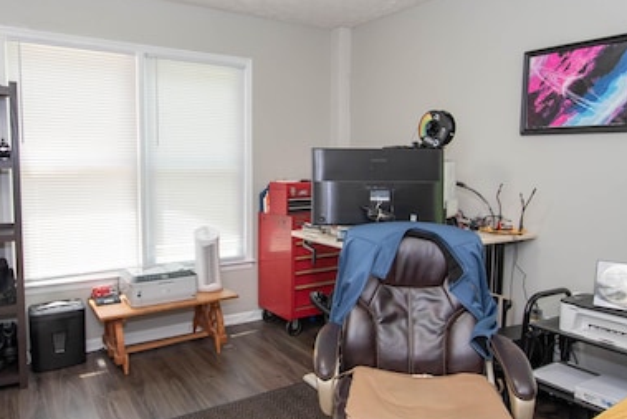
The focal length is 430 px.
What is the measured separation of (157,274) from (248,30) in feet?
6.98

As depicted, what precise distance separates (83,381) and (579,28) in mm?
3615

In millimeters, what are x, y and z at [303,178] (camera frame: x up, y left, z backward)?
(301, 116, -4045)

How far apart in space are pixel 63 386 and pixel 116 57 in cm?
224

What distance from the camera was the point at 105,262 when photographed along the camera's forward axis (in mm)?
3109

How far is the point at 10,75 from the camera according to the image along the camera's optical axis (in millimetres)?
2599

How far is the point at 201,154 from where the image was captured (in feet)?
11.3

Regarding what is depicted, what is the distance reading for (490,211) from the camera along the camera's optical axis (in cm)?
315

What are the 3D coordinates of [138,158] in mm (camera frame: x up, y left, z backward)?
(392, 1338, -3138)

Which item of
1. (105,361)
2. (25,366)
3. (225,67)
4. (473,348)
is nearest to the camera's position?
(473,348)

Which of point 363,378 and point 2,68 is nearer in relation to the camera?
point 363,378

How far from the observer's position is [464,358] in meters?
1.90

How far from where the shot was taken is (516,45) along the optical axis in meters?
2.89

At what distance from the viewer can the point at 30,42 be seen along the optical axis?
8.69 ft

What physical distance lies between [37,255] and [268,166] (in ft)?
6.36

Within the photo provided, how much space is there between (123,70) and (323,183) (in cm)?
170

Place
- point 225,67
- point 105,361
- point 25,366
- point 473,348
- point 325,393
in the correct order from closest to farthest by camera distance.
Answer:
1. point 325,393
2. point 473,348
3. point 25,366
4. point 105,361
5. point 225,67

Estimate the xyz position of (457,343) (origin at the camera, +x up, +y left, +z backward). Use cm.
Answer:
(-55, -58, -192)

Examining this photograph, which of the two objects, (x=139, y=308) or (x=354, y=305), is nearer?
(x=354, y=305)

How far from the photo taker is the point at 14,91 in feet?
7.47

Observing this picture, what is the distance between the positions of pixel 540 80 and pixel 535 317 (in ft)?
4.63

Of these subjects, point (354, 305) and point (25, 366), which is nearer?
point (354, 305)

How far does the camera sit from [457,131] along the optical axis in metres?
3.29
